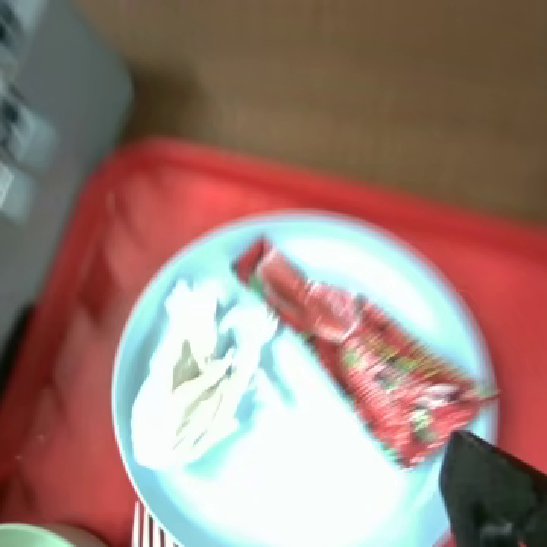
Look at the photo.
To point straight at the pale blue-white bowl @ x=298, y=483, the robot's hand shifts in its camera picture down.
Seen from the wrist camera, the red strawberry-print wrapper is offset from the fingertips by 9.8 centimetres right.
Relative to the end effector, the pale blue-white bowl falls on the right.
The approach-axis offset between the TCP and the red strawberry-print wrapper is 11.5 centimetres.
